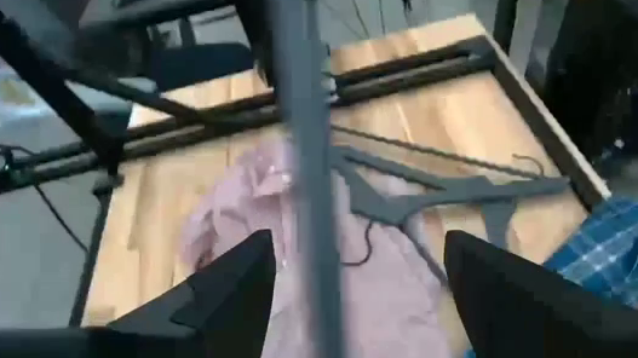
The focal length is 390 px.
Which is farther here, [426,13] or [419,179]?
[426,13]

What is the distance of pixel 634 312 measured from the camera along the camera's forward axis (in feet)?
0.205

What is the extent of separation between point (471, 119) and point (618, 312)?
65.2cm

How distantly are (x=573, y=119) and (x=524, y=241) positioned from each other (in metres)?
1.035

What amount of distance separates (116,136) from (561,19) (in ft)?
4.552

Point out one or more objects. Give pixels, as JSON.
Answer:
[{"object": "grey bar", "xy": [300, 169]}]

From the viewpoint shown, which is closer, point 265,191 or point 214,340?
point 214,340

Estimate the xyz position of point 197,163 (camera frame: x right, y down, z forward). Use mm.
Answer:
(-227, -28, 745)

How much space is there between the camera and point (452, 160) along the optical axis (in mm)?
619

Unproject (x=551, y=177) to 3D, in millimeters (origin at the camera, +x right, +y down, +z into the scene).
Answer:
(338, -3, 558)

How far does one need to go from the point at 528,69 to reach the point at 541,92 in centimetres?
13.3

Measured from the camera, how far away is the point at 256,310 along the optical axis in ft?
0.273

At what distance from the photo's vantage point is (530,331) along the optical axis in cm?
6.9

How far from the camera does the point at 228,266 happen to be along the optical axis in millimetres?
79

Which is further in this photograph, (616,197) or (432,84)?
(432,84)

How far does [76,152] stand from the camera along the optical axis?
0.817 meters

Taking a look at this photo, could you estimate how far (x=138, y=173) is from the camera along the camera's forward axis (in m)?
0.765

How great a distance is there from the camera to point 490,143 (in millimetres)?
623
